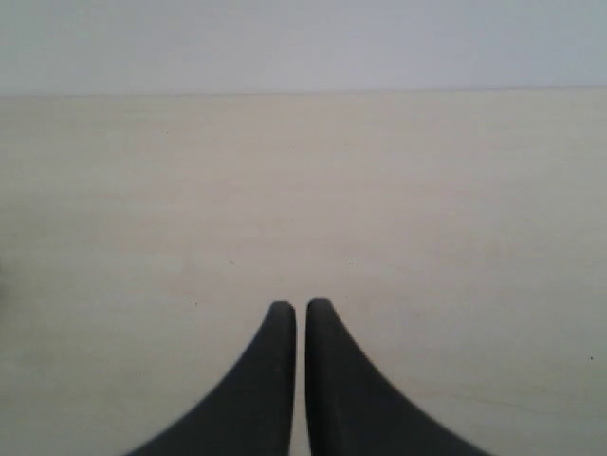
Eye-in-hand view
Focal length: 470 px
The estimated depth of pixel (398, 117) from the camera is 58.8 centimetres.
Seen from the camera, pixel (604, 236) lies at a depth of 38.7 centimetres.
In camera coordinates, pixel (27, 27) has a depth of 64.7 centimetres.
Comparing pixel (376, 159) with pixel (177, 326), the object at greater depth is pixel (376, 159).
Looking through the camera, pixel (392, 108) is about 60.9 centimetres away.
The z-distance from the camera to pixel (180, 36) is 63.3 centimetres.
